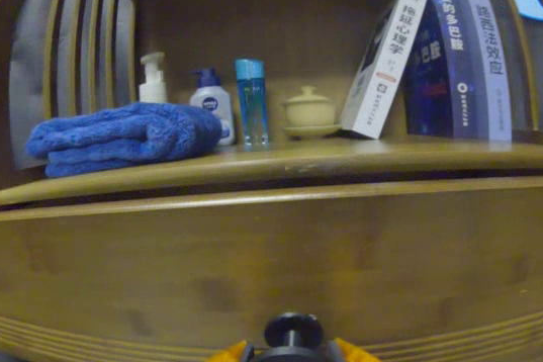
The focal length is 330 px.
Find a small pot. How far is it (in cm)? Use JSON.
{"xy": [309, 108], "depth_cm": 41.4}
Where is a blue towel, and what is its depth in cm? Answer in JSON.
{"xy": [139, 133], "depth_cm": 24.3}
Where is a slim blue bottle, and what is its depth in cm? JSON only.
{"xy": [251, 88], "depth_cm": 42.7}
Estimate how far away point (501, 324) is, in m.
0.151
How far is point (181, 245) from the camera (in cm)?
14.0
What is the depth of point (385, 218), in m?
0.135
